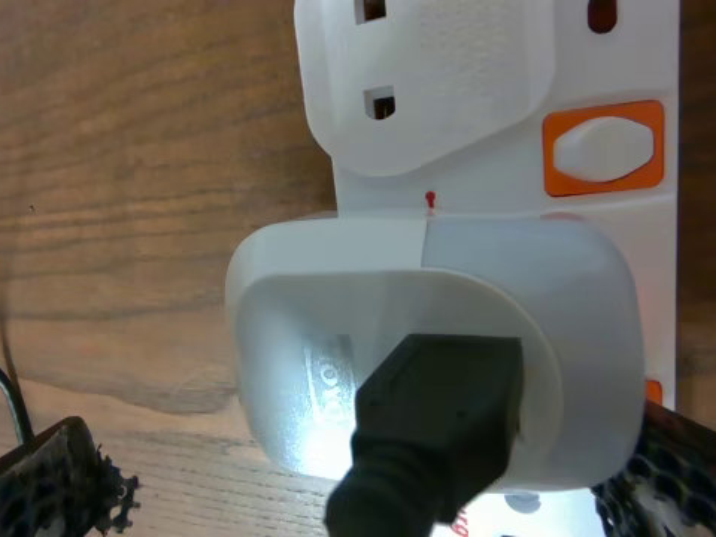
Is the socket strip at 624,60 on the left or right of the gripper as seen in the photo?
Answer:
right
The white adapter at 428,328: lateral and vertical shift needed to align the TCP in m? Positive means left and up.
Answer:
(-0.016, 0.033)
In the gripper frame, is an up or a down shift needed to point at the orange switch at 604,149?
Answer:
up
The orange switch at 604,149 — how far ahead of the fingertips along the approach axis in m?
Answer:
0.017
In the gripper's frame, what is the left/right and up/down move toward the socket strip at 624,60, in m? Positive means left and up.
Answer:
(-0.054, 0.069)
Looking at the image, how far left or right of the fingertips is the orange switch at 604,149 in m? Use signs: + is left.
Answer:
-0.052
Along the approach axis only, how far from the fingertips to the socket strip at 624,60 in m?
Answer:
0.021
